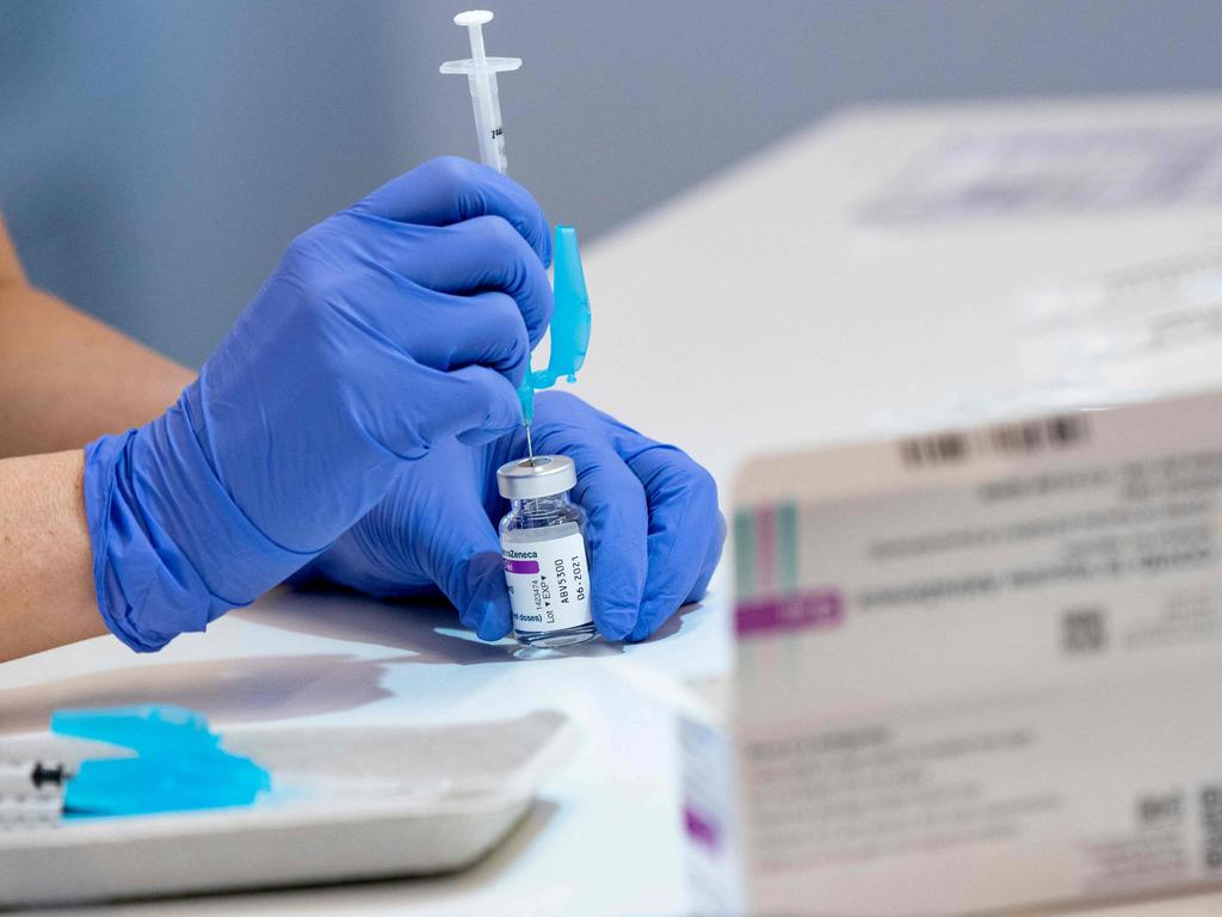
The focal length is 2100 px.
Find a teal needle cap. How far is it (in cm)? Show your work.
Position in the image: (156, 763)
Opposite edges: (51, 728), (269, 777)
Size in the image = √((269 - 51)² + (777 - 728)²) = 223 px
Real size ≈ 4.3 cm
Depth = focal length × real size / size in the image = 2100 × 4.3 / 223 = 40.5 cm
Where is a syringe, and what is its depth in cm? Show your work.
Position in the image: (566, 238)
Opposite edges: (470, 10), (532, 461)
Size in the image = √((532 - 470)² + (461 - 10)²) = 455 px
Real size ≈ 11.2 cm
Depth = focal length × real size / size in the image = 2100 × 11.2 / 455 = 51.7 cm
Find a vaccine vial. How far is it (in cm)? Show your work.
Position in the image: (545, 553)
Opposite edges: (536, 457), (557, 646)
Size in the image = √((557 - 536)² + (646 - 457)²) = 190 px
Real size ≈ 4.4 cm
Depth = focal length × real size / size in the image = 2100 × 4.4 / 190 = 48.6 cm
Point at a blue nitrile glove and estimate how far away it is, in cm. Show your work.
Position in the image: (322, 398)
Opposite edges: (103, 610), (531, 199)
Size in the image = √((531 - 103)² + (610 - 199)²) = 593 px
Real size ≈ 14.0 cm
Depth = focal length × real size / size in the image = 2100 × 14.0 / 593 = 49.6 cm
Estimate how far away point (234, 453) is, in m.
0.492
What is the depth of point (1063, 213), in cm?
36.2
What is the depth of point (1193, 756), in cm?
34.8
